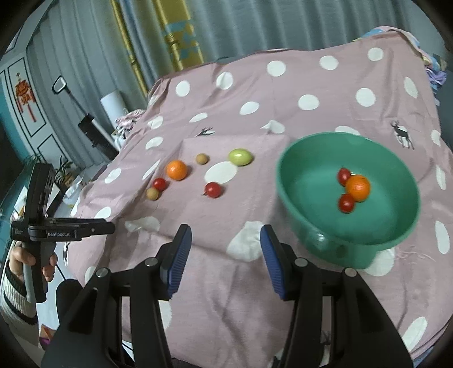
Question: Which thirds line would the green bowl at (318, 207) have to cross the centre of the frame to reach: right or left? Answer in JSON.
Answer: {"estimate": "left"}

Question: Sweeping across the image from its right edge, which of the green fruit at (239, 156) or the orange at (357, 185) would the gripper draw level with first? Answer in JSON.
Answer: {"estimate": "the orange"}

Question: Tap the orange at (357, 185) on its left side, camera view. Does the orange at (357, 185) end up farther or closer, relative to the green fruit at (239, 156)? Answer in JSON.
Answer: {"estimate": "farther"}

Question: If the two objects were actually the same size, which would look bigger in the image, the green fruit at (239, 156) or the orange at (357, 185)? Answer in JSON.
Answer: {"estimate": "the orange"}

Question: If this photo were rotated 180 degrees, would the cherry tomato at (346, 202) end up left of centre? Answer in JSON.
Answer: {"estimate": "yes"}

